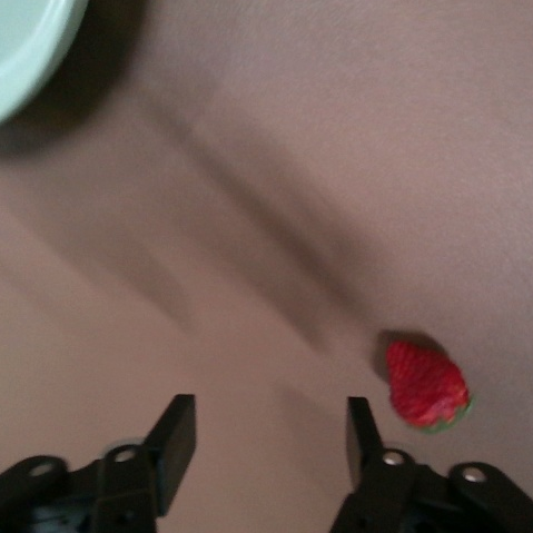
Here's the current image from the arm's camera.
**For the round pale mint-green plate near x=0, y=46 to reach the red strawberry near x=428, y=387, which vertical direction in the image does it need to move?**
down

**In the wrist camera image, does the round pale mint-green plate near x=0, y=46 need to be moved right or left to be at the red strawberry near x=428, y=387?**
right

**Is the red strawberry near x=428, y=387 narrower than a width of 1 cm? (Y/N)**
N.

